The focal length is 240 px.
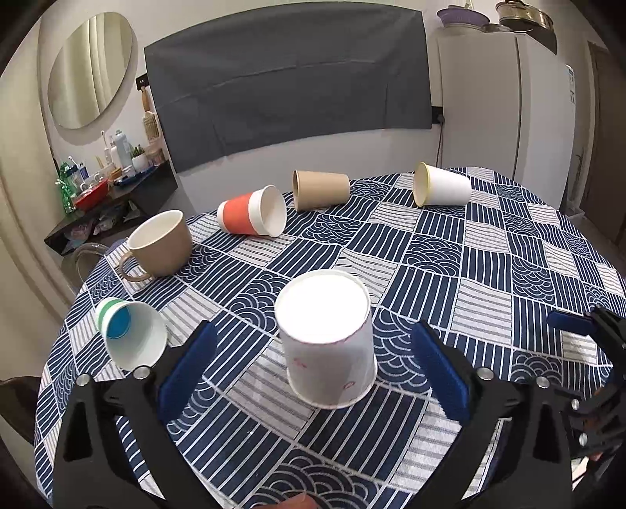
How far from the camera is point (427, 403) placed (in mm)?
149

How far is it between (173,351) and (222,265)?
25.3 cm

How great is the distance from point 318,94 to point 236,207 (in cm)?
72.4

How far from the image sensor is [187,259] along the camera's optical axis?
1.086ft

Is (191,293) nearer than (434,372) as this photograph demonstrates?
No

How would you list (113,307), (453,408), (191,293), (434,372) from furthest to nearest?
1. (191,293)
2. (113,307)
3. (434,372)
4. (453,408)

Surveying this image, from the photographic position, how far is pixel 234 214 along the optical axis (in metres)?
0.34

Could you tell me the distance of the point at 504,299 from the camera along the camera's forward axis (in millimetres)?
207

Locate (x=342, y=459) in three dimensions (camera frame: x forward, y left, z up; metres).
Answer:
(0.126, -0.022, -0.147)

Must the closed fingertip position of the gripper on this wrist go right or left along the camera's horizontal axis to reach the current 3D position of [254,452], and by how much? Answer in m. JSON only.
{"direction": "left", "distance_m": 0.044}

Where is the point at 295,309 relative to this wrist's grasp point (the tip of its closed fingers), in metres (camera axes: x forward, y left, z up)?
(0.001, 0.009, 0.005)

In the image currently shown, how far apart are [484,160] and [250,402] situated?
3.501ft

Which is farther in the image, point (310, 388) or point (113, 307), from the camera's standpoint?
point (113, 307)

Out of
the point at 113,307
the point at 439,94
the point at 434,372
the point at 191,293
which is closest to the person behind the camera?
the point at 434,372

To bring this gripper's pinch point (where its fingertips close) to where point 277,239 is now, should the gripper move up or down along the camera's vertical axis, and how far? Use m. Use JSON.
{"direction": "up", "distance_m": 0.060}

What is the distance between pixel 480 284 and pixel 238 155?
0.94m

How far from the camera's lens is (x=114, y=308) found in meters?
0.17

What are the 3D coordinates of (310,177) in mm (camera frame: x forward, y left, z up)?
(368, 3, 123)

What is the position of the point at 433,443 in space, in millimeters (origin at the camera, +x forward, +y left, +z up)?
(121, -90, -139)

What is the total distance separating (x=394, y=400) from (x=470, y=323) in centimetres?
11.1

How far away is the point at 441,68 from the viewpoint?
74.2cm

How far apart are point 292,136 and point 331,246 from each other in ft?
2.39

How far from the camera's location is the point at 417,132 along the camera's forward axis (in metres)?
0.93

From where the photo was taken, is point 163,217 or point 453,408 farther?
point 163,217

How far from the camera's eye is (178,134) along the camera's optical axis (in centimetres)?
78.4

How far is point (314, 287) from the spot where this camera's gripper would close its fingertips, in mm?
20

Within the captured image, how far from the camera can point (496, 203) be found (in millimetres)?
367
